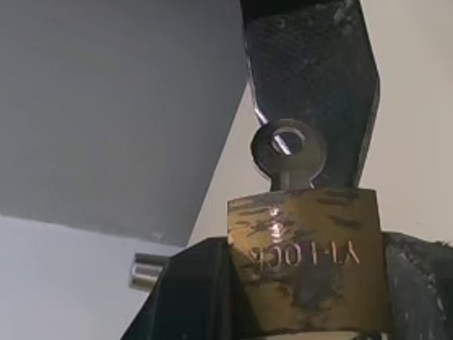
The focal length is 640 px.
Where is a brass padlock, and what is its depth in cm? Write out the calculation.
Location: (306, 244)
Opposite edges: (243, 303), (387, 294)
Size in the image = sqrt((387 - 243)^2 + (303 - 294)^2) = 144 px
Actual size ≈ 2.1 cm
Depth = focal length * actual size / size in the image = 640 * 2.1 / 144 = 9.3 cm
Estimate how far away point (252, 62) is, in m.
0.126
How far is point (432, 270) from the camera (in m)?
0.079
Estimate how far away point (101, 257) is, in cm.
89.2
